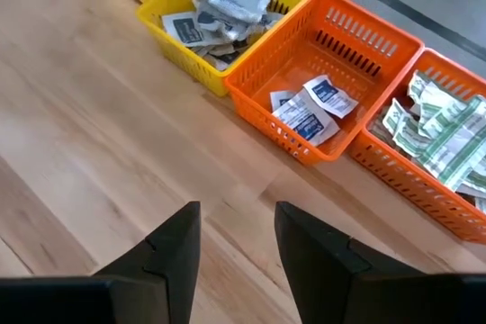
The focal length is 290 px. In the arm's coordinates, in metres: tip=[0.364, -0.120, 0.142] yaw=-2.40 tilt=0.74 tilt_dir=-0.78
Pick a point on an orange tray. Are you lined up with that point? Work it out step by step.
Orange tray: pixel (452, 211)
Going straight down, the gripper lands at: (232, 251)
Offset right in the image ~ 0.173 m
Offset up in the image ~ 0.026 m
Image right, in the arm's axes = (cos(yaw), sin(yaw)) = (cos(-2.40), sin(-2.40)) = (-0.737, -0.675)
Image up, in the arm's axes = (-sin(yaw), cos(yaw)) = (0.675, -0.737)
Move = offset right * image right + offset up * image up = 0.173 * (-0.737, -0.675) + 0.026 * (0.675, -0.737) = (-0.110, -0.136) m
Goal = tip + move = (0.364, -0.120) + (-0.110, -0.136) = (0.254, -0.256) m
Length of the move = sqrt((-0.110)**2 + (-0.136)**2) = 0.175 m
Lined up (within 0.02 m)? 0.175 >= 0.02, so no
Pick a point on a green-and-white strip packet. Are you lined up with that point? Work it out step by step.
Green-and-white strip packet: pixel (457, 149)
Going straight down, the gripper lands at: (232, 251)
Offset right in the image ~ 0.181 m
Offset up in the image ~ 0.072 m
Image right, in the arm's axes = (cos(yaw), sin(yaw)) = (cos(-2.40), sin(-2.40)) = (-0.737, -0.675)
Image up, in the arm's axes = (-sin(yaw), cos(yaw)) = (0.675, -0.737)
Move = offset right * image right + offset up * image up = 0.181 * (-0.737, -0.675) + 0.072 * (0.675, -0.737) = (-0.085, -0.175) m
Goal = tip + move = (0.364, -0.120) + (-0.085, -0.175) = (0.279, -0.295) m
Length of the move = sqrt((-0.085)**2 + (-0.175)**2) = 0.195 m
Lined up (within 0.02 m)? 0.195 >= 0.02, so no
